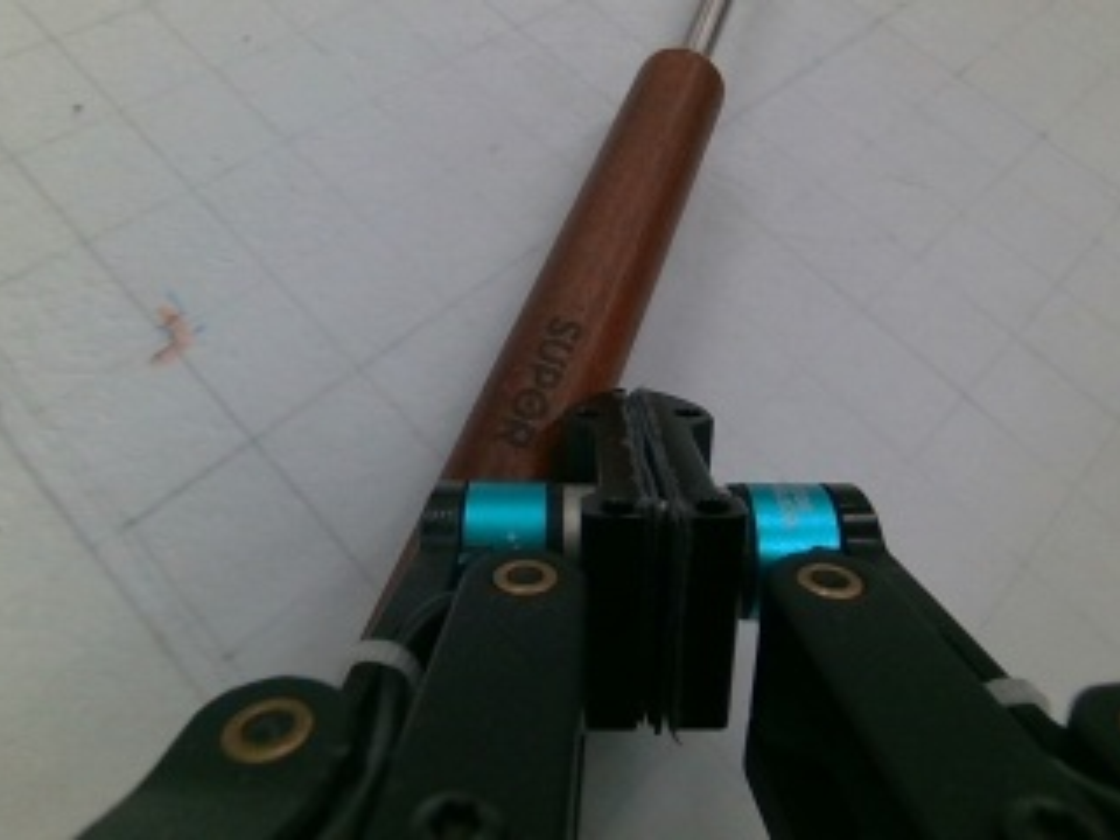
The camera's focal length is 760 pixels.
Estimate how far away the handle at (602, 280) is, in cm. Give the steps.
Real size ≈ 1.5 cm
Endpoints: (551, 255), (646, 301)
Size in pixels = sqrt((646 - 551)^2 + (301 - 255)^2) = 106 px
Distance from the camera = focal length * real size / size in pixels = 760 * 1.5 / 106 = 10.8 cm
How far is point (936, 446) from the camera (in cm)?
13.3
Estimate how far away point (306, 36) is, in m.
0.156
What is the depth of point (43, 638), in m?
0.099
